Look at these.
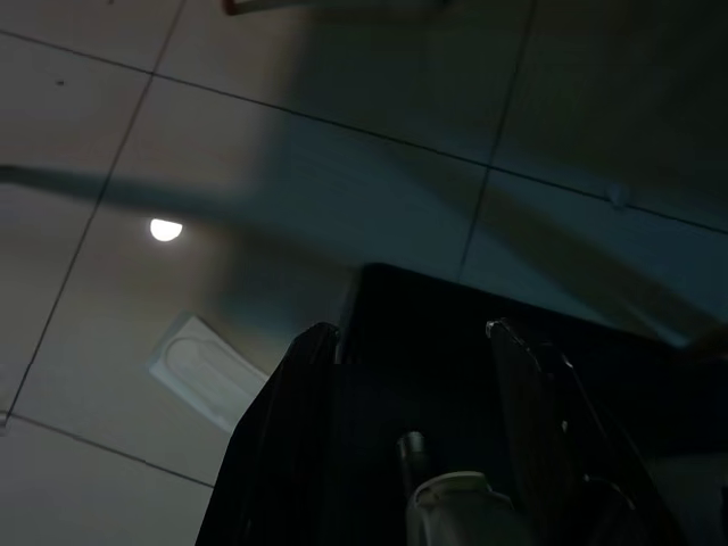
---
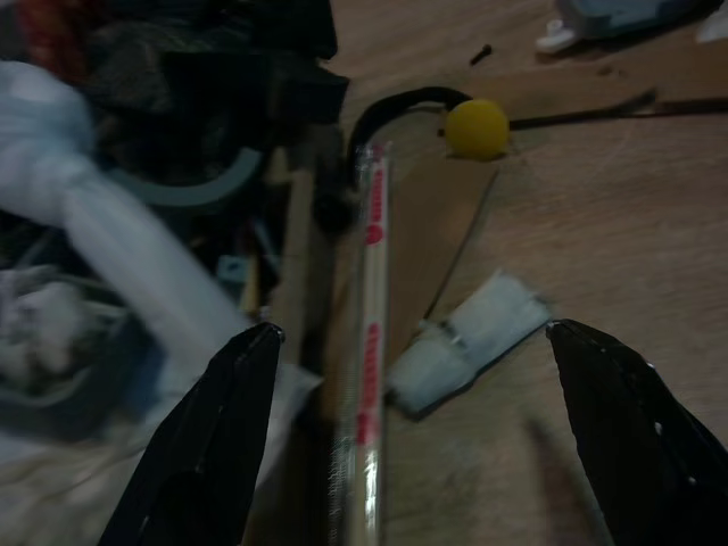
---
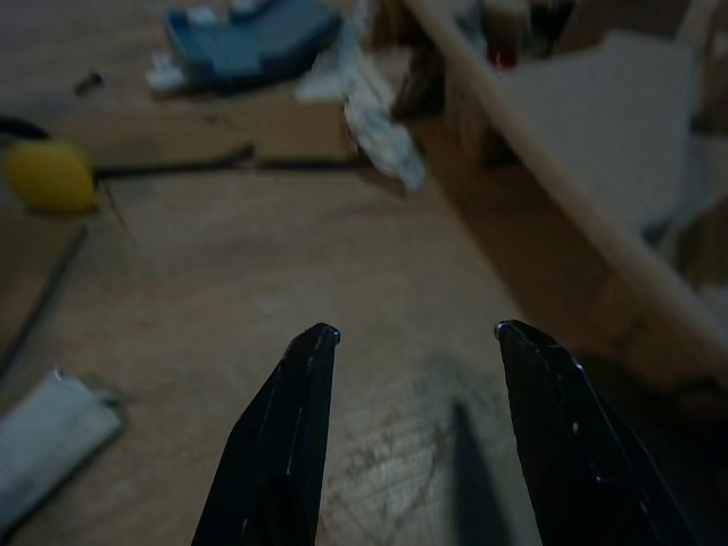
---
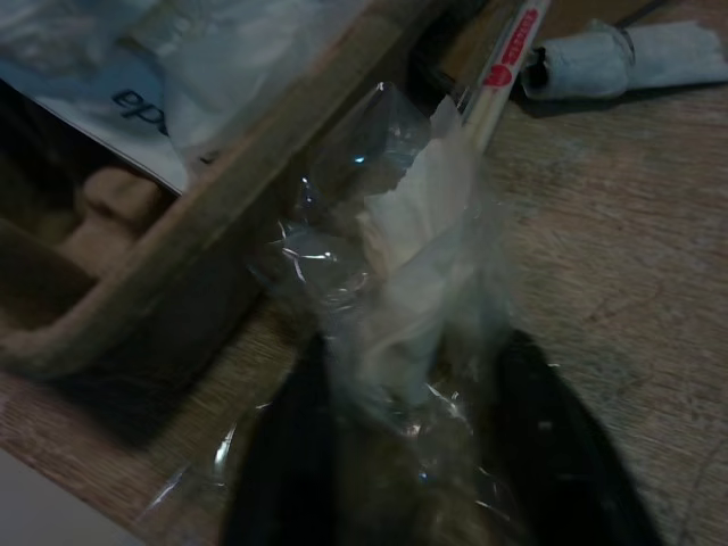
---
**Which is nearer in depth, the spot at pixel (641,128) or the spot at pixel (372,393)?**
spot at pixel (372,393)

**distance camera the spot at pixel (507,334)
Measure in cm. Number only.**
9.0

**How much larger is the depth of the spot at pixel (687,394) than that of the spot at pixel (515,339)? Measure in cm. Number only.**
2.3

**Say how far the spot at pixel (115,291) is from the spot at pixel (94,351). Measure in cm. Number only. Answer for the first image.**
8.3

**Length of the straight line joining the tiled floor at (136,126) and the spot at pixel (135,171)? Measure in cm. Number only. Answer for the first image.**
7.3

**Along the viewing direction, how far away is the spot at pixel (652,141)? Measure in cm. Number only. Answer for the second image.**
22.0

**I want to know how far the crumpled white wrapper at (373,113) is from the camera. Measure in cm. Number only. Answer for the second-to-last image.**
22.8

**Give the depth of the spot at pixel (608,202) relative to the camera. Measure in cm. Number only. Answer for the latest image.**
13.8

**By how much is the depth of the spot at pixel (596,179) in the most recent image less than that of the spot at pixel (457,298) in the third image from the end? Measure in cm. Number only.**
6.2

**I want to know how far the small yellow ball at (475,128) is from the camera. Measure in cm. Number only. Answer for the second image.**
24.0

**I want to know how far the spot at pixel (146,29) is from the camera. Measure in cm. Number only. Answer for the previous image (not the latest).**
30.2

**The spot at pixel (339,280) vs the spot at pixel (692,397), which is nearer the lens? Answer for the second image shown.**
spot at pixel (692,397)

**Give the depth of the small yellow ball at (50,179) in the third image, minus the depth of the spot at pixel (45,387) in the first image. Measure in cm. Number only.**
-41.1

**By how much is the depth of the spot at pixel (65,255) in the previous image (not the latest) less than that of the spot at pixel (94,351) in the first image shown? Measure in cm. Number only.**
42.2

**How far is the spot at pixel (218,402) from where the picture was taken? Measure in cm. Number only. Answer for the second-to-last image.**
15.2

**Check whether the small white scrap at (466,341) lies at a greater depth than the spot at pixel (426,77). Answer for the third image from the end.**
No.

